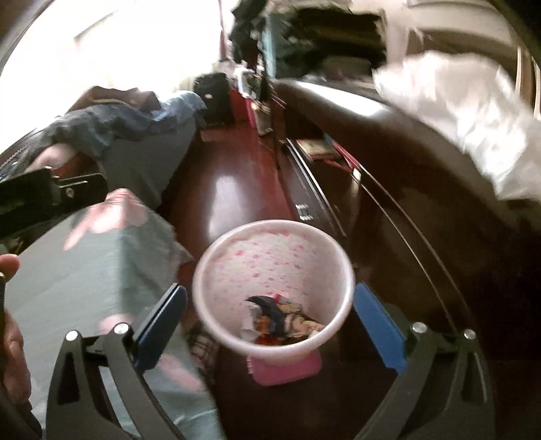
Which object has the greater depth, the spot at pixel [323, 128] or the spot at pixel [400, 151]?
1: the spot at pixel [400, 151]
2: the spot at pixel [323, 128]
2: the spot at pixel [323, 128]
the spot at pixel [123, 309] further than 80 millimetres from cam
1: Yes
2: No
1: Yes
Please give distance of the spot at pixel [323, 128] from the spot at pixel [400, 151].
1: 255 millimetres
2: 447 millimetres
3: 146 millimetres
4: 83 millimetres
1: 255 millimetres
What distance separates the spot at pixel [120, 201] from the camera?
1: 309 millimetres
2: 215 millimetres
1: 309 millimetres
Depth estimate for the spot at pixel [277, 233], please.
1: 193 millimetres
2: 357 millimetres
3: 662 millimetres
2: 357 millimetres
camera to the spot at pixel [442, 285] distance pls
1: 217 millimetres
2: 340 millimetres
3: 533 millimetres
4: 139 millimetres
4: 139 millimetres
